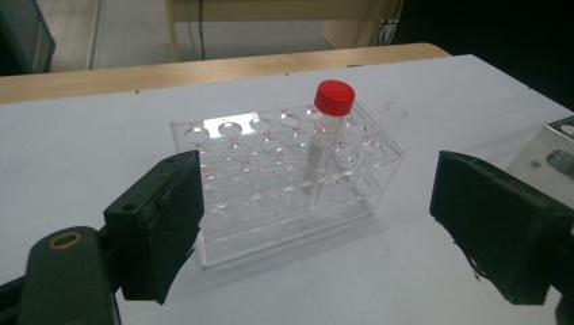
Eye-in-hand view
With the point at (x=494, y=272) as zero, what's the depth of the point at (x=43, y=160)? No need to be exact. Write numbers in words.
Answer: nineteen centimetres
Kindly provide the distance between the point at (x=58, y=182) and the point at (x=494, y=272). No need to be exact. Write numbers in words.
Answer: thirty centimetres
How far into the scene is the point at (x=58, y=182), counting from the camera? No need to be exact. Write numbers in words.
Answer: twenty-five centimetres
Range to the point at (x=291, y=117)? No need to be exact. Write numbers in words.
Answer: twenty-three centimetres
If I'm looking through this camera, how far away is the point at (x=219, y=169)? No need to be exact. Write numbers in words.
Answer: nineteen centimetres
Let me know the depth of the point at (x=531, y=26). No need to be exact. Write numbers in words.
Answer: eighty-nine centimetres
What's the camera's distance to the point at (x=25, y=16)? No need to be exact. Write numbers in words.
Answer: one hundred twenty-eight centimetres
